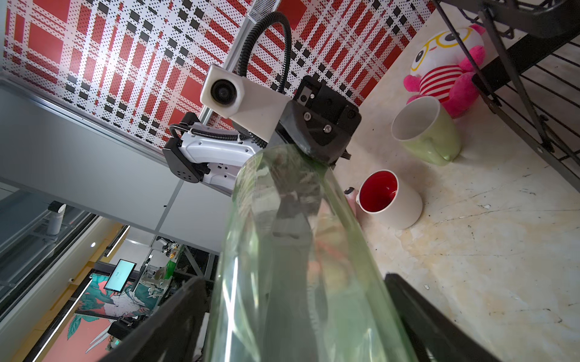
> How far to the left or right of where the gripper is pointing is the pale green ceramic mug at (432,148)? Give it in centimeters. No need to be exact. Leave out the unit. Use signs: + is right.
22
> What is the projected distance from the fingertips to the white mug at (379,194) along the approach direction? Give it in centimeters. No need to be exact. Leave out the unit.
29
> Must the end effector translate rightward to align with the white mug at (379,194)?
yes
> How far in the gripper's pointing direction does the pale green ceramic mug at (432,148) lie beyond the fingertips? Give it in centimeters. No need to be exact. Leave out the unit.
25
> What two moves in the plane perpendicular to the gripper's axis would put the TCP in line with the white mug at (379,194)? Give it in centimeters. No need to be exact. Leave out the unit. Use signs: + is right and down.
17, 12
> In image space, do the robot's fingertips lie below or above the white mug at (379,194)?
below
